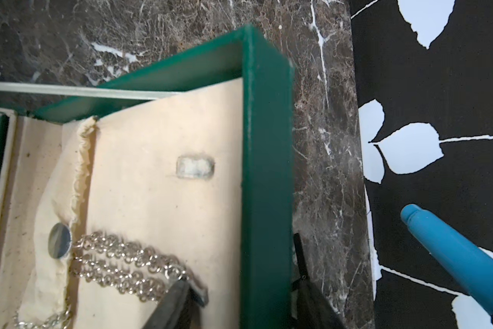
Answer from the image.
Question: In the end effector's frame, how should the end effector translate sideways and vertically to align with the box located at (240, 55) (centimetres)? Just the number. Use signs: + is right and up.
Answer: (-0.1, 7.5)

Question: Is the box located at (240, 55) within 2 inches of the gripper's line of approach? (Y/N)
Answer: N

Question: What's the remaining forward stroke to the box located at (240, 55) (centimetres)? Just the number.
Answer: 2.1

